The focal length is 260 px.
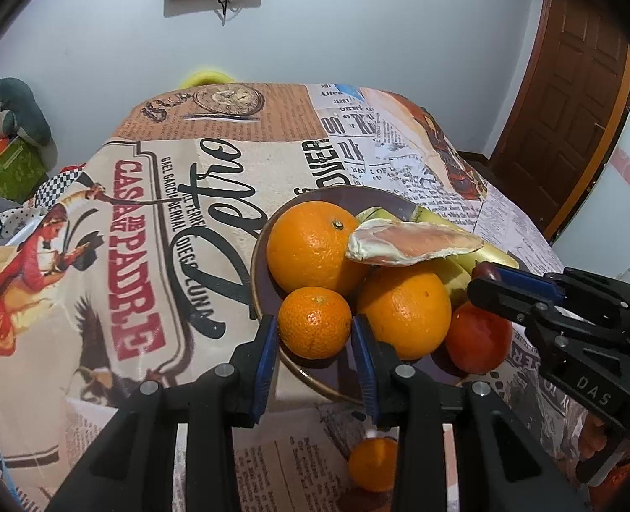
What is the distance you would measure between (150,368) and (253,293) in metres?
0.086

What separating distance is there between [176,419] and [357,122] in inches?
17.46

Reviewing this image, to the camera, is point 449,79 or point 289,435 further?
point 449,79

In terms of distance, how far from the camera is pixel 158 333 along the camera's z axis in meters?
0.142

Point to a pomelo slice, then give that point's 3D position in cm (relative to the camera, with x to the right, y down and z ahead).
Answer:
(411, 247), at (5.1, -0.5, 12.9)

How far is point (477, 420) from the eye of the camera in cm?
4.9

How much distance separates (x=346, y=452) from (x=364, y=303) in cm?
9.2

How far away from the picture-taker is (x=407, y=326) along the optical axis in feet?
0.428

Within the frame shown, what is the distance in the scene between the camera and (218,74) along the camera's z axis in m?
0.869

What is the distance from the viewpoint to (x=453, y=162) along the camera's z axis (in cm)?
36.7

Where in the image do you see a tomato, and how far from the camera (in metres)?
[477, 340], 0.127 metres

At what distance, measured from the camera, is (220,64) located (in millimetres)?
851

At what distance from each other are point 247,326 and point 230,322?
1.1 centimetres

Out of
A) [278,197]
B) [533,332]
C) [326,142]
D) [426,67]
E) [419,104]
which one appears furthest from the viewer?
[419,104]

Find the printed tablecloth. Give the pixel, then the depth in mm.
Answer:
(147,237), 195 mm

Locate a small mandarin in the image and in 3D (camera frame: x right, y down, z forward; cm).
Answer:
[313, 323], at (-0.1, 2.9, 11.1)

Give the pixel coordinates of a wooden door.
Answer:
(568, 90)

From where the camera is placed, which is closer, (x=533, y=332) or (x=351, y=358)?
(x=533, y=332)

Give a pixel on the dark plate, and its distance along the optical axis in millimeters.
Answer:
(260, 253), 176 millimeters

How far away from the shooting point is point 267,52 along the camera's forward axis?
874mm

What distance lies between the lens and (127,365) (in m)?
0.123

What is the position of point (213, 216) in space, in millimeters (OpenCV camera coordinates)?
(-94, -37, 224)

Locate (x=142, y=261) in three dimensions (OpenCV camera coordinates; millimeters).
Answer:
(-139, 4, 175)
